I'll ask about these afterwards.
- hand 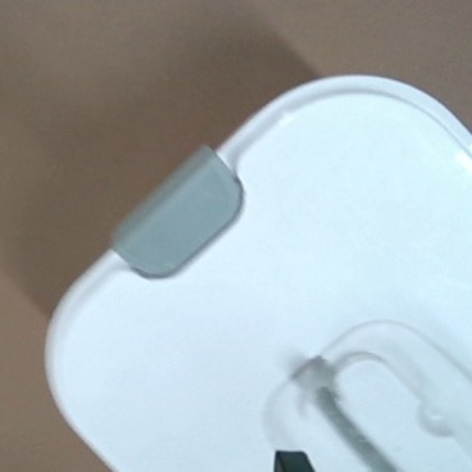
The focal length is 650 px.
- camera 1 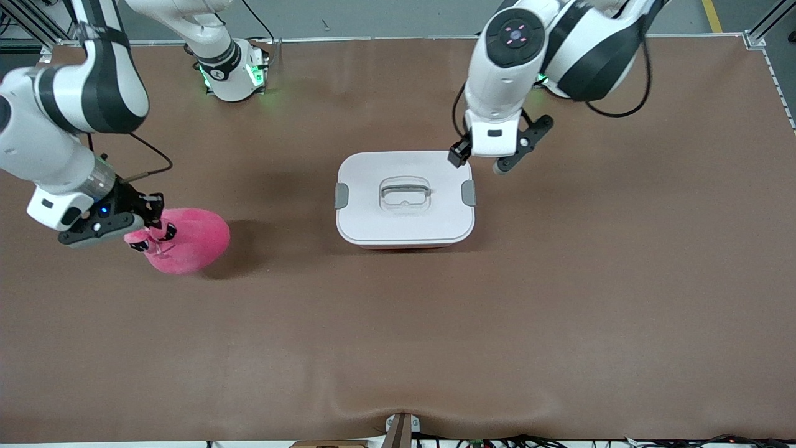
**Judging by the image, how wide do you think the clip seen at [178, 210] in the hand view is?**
around 36 mm

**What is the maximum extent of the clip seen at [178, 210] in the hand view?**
around 66 mm

